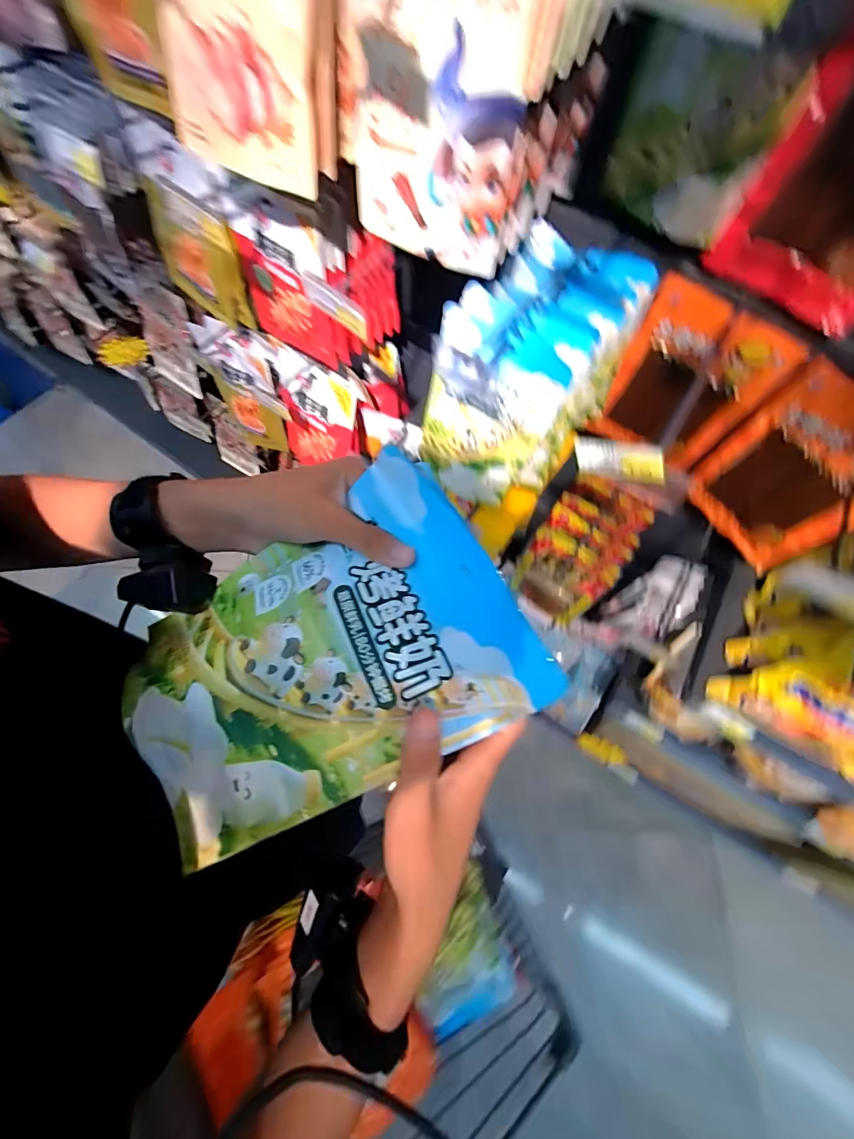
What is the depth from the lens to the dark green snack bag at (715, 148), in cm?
42.9
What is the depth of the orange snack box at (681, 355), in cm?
64.9
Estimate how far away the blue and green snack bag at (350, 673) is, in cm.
25.9
